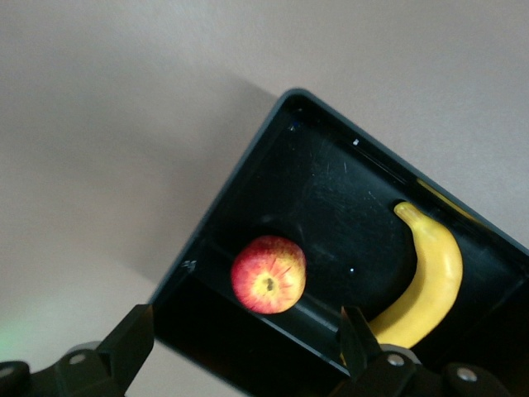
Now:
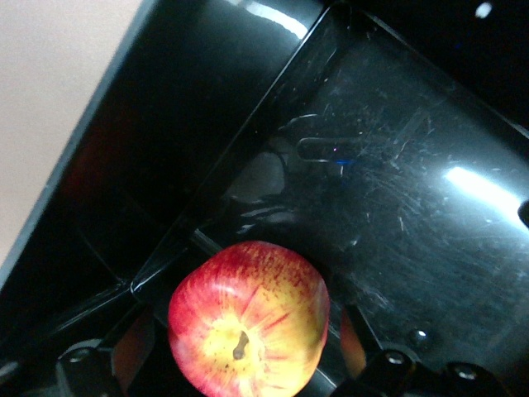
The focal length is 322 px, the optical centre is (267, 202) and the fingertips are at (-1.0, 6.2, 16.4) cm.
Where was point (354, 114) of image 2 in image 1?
[309, 166]
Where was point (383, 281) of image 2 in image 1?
[330, 247]
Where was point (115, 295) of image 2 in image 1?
[185, 275]
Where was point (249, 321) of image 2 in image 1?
[273, 272]
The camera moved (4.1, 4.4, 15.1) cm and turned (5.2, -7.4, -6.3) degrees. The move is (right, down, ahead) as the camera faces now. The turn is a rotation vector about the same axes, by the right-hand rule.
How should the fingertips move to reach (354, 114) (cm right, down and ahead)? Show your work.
Match in image 1: (309, 166)
Lens distortion: small
With the camera's turn undone = (309, 166) rotated by (-5.2, 7.4, 6.3) degrees = (354, 202)
Parallax in y = 202 - 114 = 88 px
Pixels from centre = 202 - 202 = 0 px
Depth = (focal length × move down - pixels from centre × move ahead) / parallax = (322 × 4.4 - 0 × 15.1) / 88 = (1416.8 - 0) / 88 = 1416.8 / 88 = 16.1 cm
Right of the camera = (x - centre x) × depth / focal length = (354 - 267) × 16.1 / 322 = 4.4 cm
Down from the camera = (y - centre y) × depth / focal length = (114 - 202) × 16.1 / 322 = -4.4 cm
Offset = (right, down, depth) - fingertips = (4.4, -4.4, 16.1) - (-1.0, 6.2, 16.4) = (5.4, -10.6, -0.3) cm
Between the fingers? no
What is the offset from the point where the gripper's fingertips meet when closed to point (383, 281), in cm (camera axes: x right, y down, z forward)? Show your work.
Match in image 1: (330, 247)
Lens distortion: small, but the shift is too small to rely on once the turn is undone
Estimated depth ≈ 17.4 cm
Right of the camera = (x - centre x) × depth / focal length = (383 - 267) × 17.4 / 322 = 6.3 cm
Down from the camera = (y - centre y) × depth / focal length = (281 - 202) × 17.4 / 322 = 4.3 cm
Offset = (right, down, depth) - fingertips = (6.3, 4.3, 17.4) - (-1.0, 6.2, 16.4) = (7.3, -1.9, 1.0) cm
Between the fingers? no
